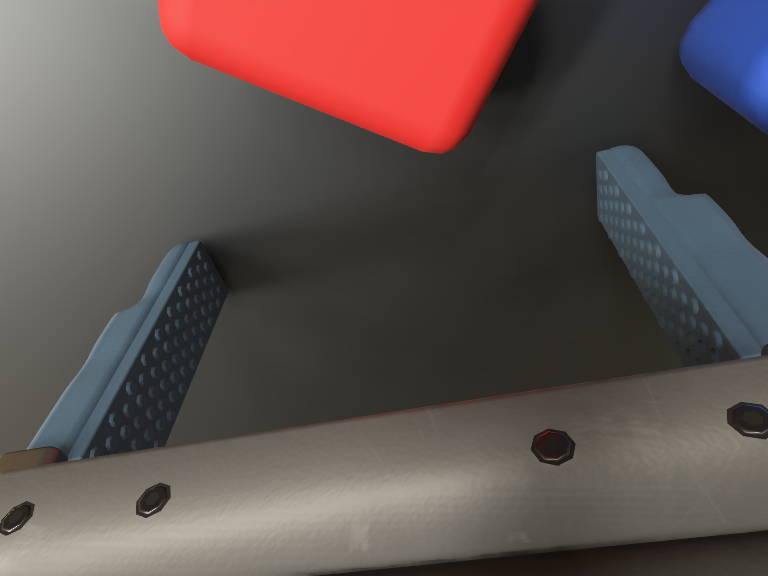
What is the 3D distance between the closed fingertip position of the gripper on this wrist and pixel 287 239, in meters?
0.031

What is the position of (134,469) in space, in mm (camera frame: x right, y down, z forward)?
(-34, 25, 75)

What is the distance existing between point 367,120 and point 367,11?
0.019 metres

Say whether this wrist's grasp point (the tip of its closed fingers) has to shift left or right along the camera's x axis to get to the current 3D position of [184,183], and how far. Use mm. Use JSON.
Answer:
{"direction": "left", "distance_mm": 57}

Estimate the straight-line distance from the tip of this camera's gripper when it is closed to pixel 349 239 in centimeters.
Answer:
1.3

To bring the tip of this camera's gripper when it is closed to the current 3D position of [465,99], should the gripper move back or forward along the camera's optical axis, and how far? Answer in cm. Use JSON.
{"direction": "back", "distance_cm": 5.6}

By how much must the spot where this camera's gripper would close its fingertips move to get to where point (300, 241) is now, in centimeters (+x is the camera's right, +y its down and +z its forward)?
(-2.7, 0.4, 0.4)

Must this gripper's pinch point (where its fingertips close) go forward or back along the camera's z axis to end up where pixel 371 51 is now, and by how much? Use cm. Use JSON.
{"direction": "back", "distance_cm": 6.1}

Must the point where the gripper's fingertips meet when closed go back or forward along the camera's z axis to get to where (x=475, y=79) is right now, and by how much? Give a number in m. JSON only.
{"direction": "back", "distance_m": 0.058}

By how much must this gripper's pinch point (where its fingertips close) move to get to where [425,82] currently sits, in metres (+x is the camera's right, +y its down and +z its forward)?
(0.005, -0.019, -0.058)

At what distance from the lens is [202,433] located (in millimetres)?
213

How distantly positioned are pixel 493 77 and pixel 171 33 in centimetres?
5.7

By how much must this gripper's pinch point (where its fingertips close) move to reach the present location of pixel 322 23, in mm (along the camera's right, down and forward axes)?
(-13, -27, -63)

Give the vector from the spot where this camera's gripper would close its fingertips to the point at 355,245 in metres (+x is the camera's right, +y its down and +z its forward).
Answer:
(-0.011, 0.005, 0.004)

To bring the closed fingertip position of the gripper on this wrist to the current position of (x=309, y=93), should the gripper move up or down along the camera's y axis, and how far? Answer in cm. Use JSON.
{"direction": "up", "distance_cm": 1.8}

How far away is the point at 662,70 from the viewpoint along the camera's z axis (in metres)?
0.126

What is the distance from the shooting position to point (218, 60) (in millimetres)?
95

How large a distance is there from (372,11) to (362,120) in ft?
0.063

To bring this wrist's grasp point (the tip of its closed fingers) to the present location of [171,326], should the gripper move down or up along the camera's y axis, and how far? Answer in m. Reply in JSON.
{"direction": "down", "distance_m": 0.027}

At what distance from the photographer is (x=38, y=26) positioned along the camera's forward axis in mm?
123
